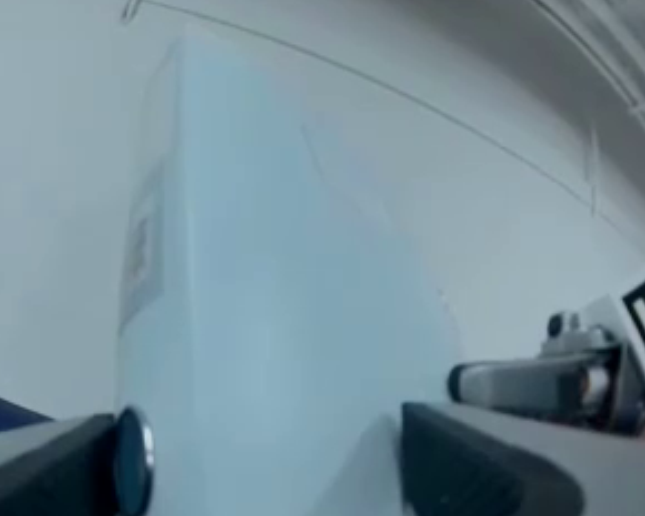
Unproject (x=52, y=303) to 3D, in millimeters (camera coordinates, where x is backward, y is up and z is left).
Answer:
(-954, -175, 958)

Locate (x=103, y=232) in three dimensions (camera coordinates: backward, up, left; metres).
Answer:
(-1.064, 0.094, 0.801)

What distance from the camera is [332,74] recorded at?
156.0 centimetres

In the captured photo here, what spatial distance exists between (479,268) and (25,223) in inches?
84.41

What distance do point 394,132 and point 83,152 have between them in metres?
1.446

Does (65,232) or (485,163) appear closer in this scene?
(65,232)

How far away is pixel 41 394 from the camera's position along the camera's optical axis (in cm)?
89.3

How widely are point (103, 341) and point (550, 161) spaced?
2.900m

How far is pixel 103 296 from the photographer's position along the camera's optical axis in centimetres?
104.0

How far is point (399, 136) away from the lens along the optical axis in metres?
1.678

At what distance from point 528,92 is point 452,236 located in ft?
4.819

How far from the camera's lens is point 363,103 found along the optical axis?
161.2 centimetres

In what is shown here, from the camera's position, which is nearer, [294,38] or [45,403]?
[45,403]

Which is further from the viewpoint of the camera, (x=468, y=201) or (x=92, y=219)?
(x=468, y=201)

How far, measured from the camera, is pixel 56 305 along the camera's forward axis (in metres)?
0.960

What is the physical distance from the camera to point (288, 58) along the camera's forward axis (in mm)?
1472

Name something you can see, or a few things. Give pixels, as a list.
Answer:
- folder (256, 441)

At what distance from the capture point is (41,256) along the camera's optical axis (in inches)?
37.45
